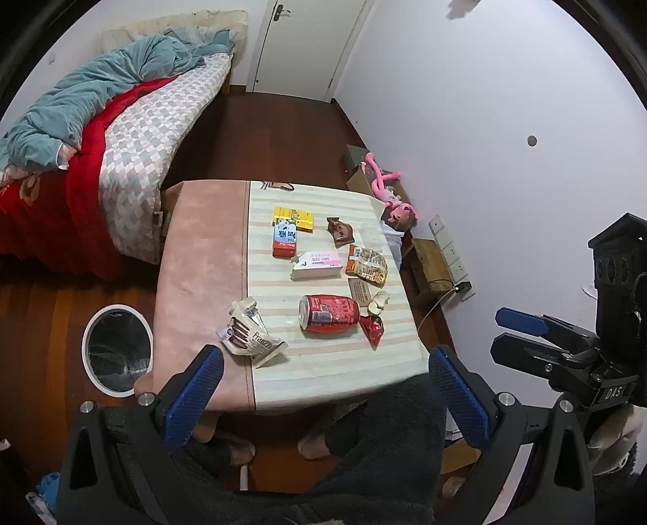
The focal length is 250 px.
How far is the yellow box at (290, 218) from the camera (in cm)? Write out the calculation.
Physical size ≈ 10.3 cm
Edges: (273, 214), (313, 223)
Size in pixels = √((313 - 273)² + (223 - 214)²) = 41 px
Depth = focal length · physical size / size in pixels = 250 · 10.3 / 41 = 62.8 cm
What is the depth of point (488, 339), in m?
0.888
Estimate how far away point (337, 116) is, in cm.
215.6
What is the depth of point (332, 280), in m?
0.570
